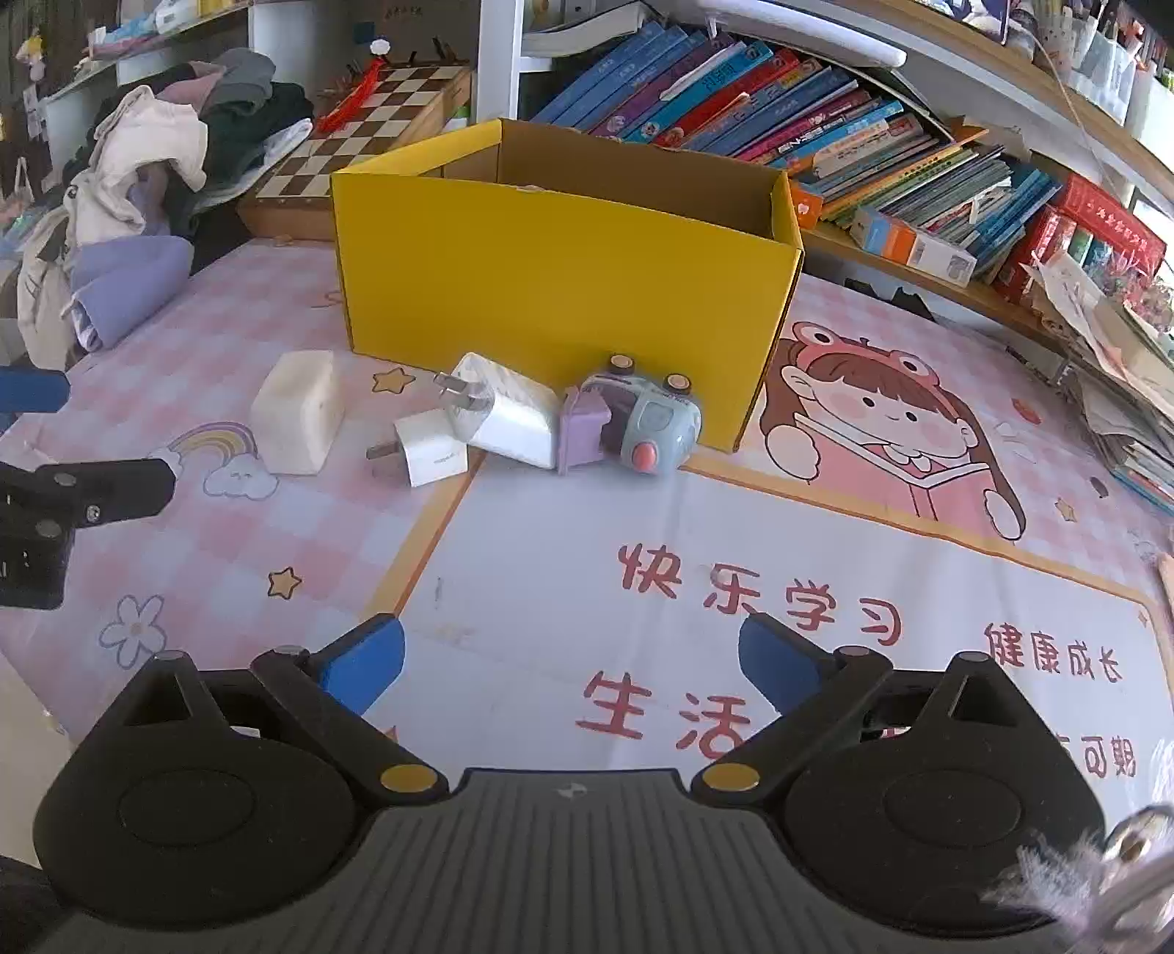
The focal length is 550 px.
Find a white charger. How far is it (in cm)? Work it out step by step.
Pixel: (499, 412)
Edges: (436, 382), (556, 437)
Apparent span = sqrt((556 - 436)^2 + (437 - 382)^2) = 132 px
True span: about 5.9 cm
Distance from the camera = focal length * true span / apparent span = 550 * 5.9 / 132 = 24.6 cm
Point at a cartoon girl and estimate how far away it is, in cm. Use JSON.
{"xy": [858, 419], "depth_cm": 32.4}
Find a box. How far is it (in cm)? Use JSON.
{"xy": [544, 249], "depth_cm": 23.6}
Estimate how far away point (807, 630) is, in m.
0.213
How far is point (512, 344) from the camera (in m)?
0.280
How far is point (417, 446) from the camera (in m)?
0.234
